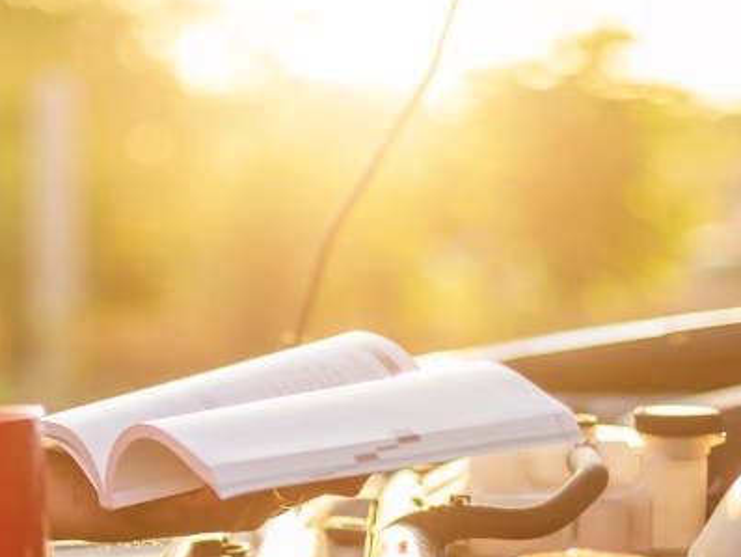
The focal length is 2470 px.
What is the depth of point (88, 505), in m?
1.248
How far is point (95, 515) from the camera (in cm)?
124.7
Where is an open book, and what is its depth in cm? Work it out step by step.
Position in the image: (304, 421)
Edge pixels: (43, 433), (565, 407)
Apparent size = √((565 − 43)² + (433 − 407)²) = 523 px
Physical size ≈ 24.8 cm
Distance = focal length × physical size / apparent size = 2470 × 24.8 / 523 = 117.1 cm
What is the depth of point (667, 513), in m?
1.228
